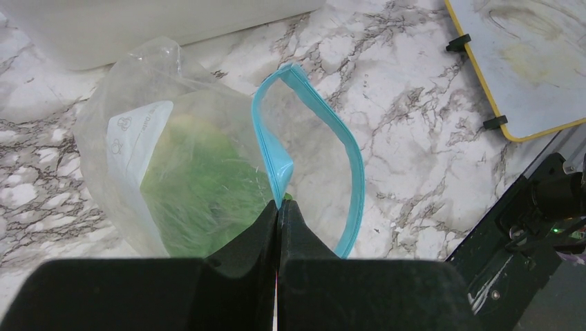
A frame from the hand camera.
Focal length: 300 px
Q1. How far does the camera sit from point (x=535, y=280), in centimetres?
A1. Around 42.6 centimetres.

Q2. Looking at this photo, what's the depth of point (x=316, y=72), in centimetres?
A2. Close to 43.2 centimetres.

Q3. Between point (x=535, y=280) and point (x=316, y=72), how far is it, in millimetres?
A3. Around 436 millimetres, point to point.

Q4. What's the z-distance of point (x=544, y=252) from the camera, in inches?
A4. Depth: 17.5 inches.

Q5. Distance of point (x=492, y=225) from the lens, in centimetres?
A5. The camera is 43.5 centimetres from point (x=492, y=225).

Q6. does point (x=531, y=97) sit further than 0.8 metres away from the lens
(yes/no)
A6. No

